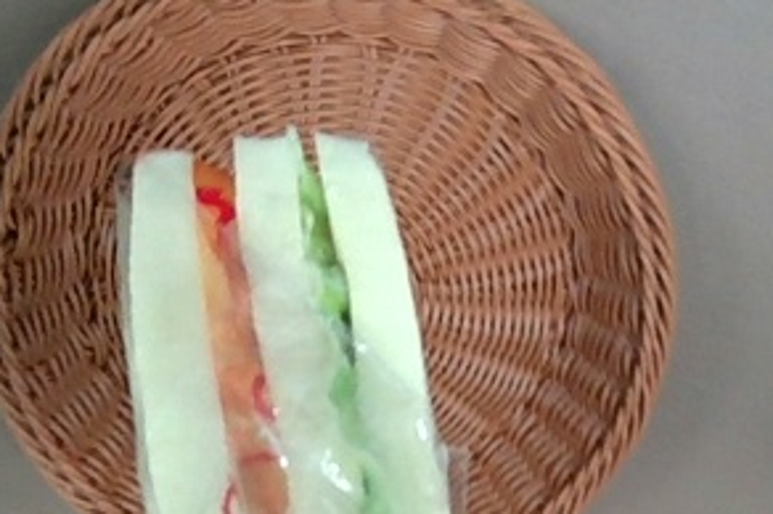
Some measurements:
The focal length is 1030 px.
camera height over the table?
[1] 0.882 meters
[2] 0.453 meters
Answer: [2]
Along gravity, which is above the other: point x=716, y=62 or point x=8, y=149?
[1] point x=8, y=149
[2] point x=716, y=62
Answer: [1]
